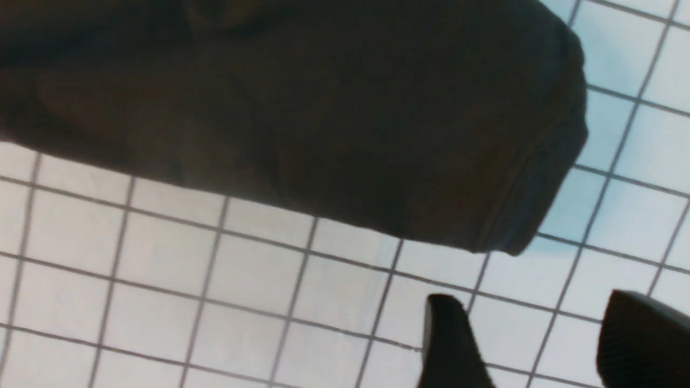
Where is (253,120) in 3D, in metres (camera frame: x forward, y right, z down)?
(0.235, -0.044, -0.038)

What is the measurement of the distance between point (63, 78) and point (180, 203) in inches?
3.14

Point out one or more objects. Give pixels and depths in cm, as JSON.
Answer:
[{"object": "stitched hem", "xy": [517, 199], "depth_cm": 24.1}]

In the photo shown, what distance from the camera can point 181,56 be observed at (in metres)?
0.232

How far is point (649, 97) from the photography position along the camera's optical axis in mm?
258

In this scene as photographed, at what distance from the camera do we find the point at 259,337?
0.905ft

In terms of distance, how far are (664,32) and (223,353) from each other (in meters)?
0.292

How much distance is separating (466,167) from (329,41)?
90 mm

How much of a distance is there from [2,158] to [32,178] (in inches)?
0.68

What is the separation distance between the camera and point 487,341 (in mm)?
282

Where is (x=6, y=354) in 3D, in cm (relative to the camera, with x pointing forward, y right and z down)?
(27.2, -18.9, 8.7)

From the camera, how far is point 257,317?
27.4cm

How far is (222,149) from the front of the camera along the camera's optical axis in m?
0.237

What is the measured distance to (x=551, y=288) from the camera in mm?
277

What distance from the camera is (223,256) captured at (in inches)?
10.48
